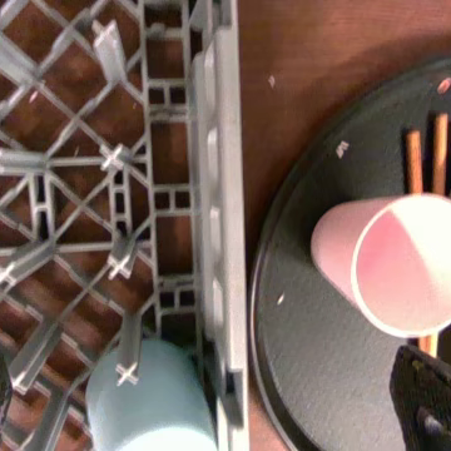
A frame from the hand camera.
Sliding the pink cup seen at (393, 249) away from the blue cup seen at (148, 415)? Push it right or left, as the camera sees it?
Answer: Right
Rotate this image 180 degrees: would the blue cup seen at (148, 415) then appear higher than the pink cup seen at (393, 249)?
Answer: Yes
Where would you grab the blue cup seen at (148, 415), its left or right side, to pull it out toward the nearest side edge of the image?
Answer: Left
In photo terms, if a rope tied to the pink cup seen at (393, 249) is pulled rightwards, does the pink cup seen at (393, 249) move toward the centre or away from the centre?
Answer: Away from the centre
